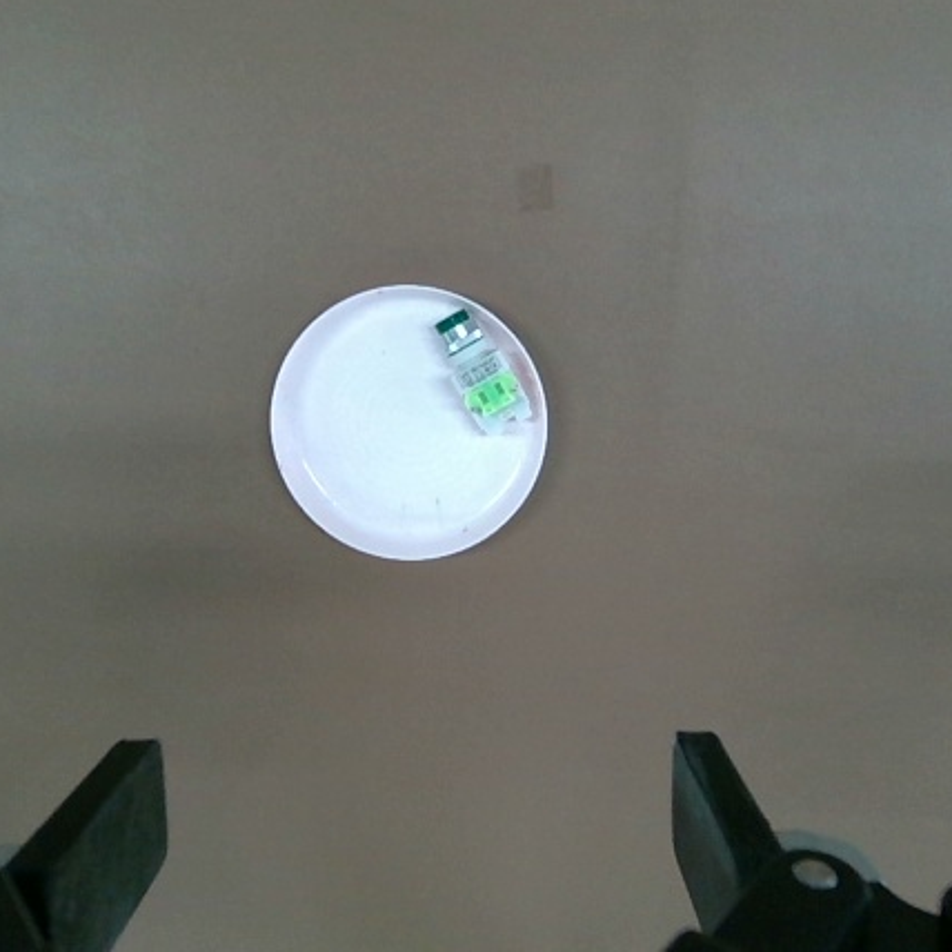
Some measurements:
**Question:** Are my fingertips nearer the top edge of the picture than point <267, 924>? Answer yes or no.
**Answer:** Yes

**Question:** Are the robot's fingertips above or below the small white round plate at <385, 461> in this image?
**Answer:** Below

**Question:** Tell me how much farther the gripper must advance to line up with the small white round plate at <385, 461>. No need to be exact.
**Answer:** 43 centimeters

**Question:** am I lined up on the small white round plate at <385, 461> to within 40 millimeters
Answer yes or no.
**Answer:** No

